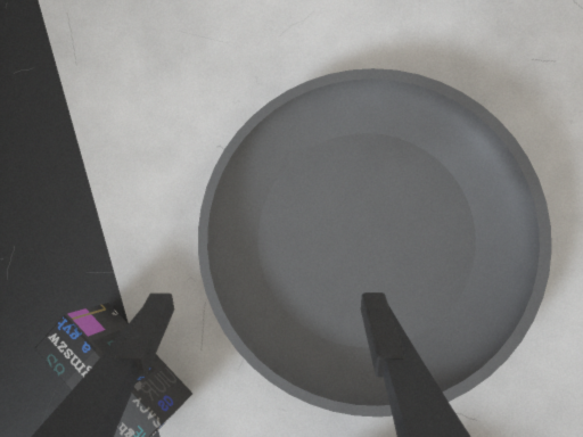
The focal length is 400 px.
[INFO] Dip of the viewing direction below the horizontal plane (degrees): 82
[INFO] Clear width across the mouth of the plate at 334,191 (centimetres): 14.5
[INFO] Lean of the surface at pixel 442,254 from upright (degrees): 90
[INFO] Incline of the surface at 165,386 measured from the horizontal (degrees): 90
